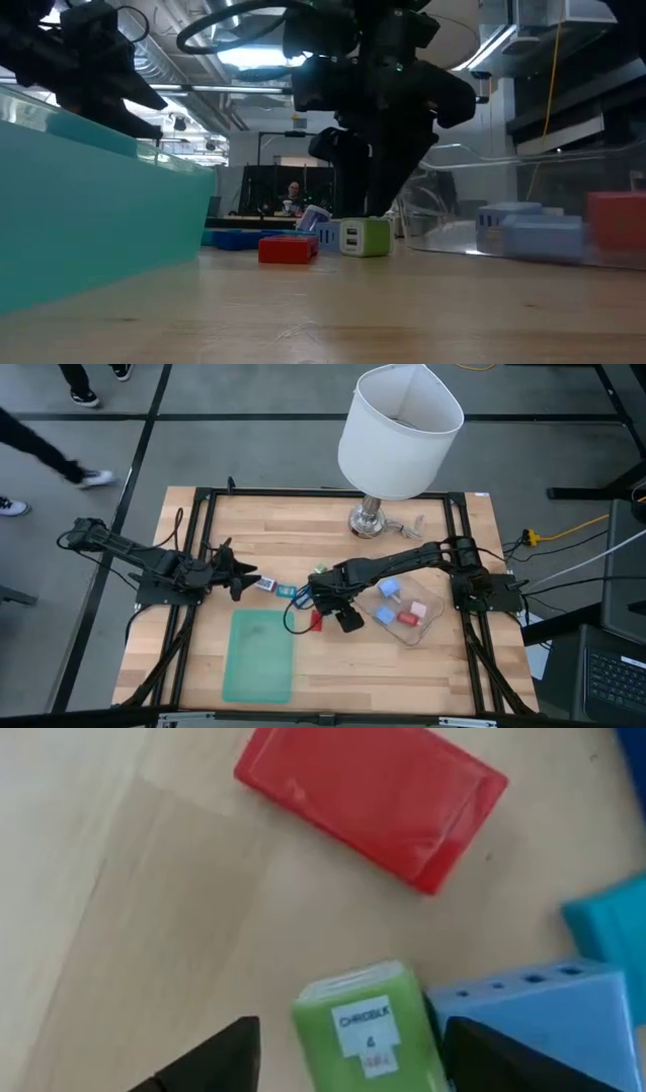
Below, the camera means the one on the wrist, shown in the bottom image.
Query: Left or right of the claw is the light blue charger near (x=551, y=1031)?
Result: right
